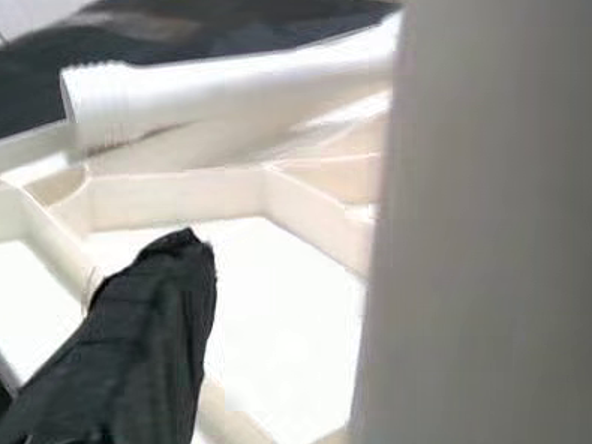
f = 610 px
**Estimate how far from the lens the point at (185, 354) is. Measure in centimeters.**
8.3 centimetres

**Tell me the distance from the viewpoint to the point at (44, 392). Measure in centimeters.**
6.6 centimetres

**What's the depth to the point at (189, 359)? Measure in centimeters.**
8.5 centimetres

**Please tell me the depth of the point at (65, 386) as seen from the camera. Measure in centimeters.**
6.6 centimetres

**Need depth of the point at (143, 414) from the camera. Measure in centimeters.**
6.8 centimetres

